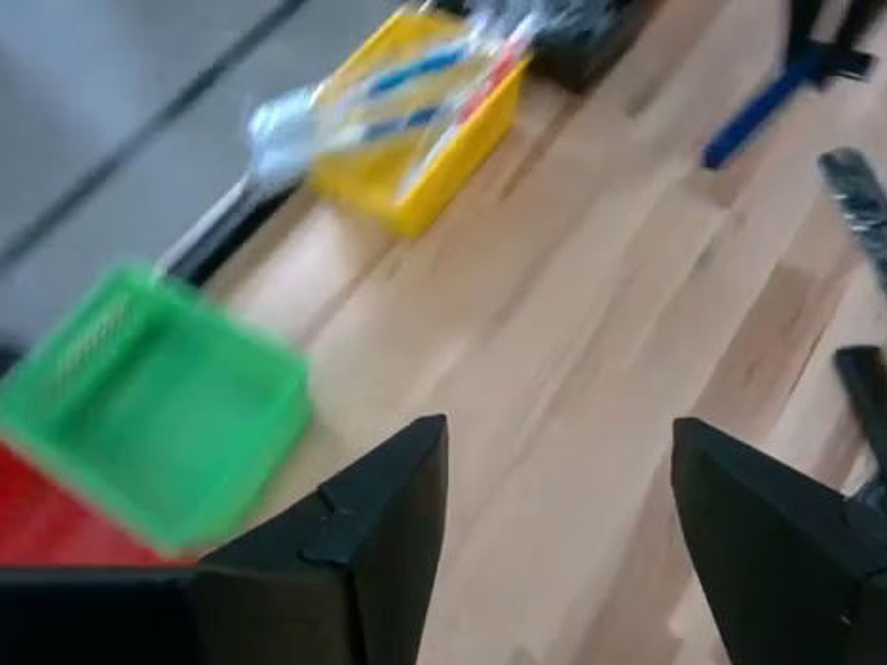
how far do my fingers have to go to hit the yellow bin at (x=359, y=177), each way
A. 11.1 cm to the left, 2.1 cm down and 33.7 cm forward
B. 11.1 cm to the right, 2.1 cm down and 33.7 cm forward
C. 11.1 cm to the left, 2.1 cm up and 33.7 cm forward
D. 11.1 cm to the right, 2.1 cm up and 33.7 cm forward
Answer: C
